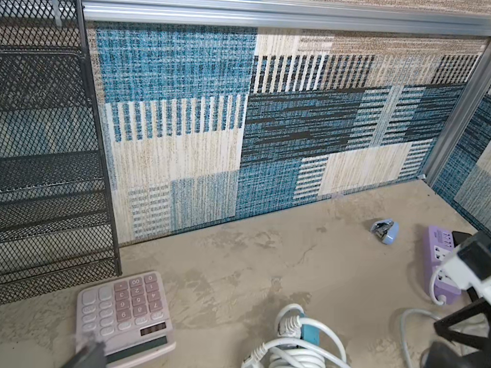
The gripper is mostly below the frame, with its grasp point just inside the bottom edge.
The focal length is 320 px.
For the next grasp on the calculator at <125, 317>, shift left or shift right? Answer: Left.
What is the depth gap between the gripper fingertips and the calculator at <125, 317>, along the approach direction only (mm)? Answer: Roughly 258 mm.
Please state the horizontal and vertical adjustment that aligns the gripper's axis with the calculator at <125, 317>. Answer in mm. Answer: Left by 199 mm, down by 289 mm.
